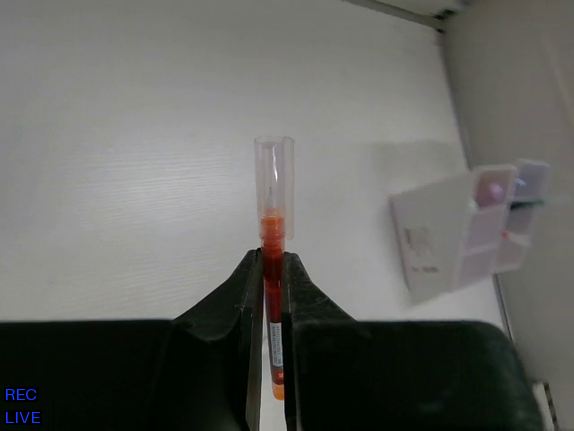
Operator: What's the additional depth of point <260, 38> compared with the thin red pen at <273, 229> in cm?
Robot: About 30.5cm
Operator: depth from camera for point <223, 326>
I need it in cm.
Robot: About 7.2cm
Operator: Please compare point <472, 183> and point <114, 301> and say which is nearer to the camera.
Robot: Point <114, 301>
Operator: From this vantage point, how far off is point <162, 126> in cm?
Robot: About 35.4cm
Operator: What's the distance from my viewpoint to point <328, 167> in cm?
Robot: About 46.4cm
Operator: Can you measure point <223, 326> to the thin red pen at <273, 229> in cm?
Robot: About 6.6cm
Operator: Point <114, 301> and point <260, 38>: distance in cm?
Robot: About 35.0cm
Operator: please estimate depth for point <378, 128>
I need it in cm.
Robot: About 53.1cm
